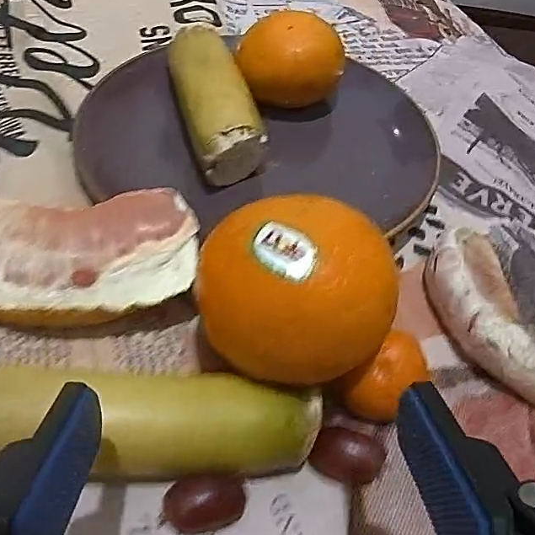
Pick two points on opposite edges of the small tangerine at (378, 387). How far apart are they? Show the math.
Physical span ~ 3.5 cm
Endpoints: (351, 414), (421, 346)
Span in pixels = sqrt((421 - 351)**2 + (414 - 346)**2) = 98 px
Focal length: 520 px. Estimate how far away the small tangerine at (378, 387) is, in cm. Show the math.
Distance = focal length * physical span / span in pixels = 520 * 3.5 / 98 = 18.6 cm
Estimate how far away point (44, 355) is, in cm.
18.5
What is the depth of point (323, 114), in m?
0.301
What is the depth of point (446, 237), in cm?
22.5
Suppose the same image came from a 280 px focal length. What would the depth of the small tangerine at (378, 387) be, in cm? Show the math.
Distance = focal length * physical span / span in pixels = 280 * 3.5 / 98 = 10.0 cm
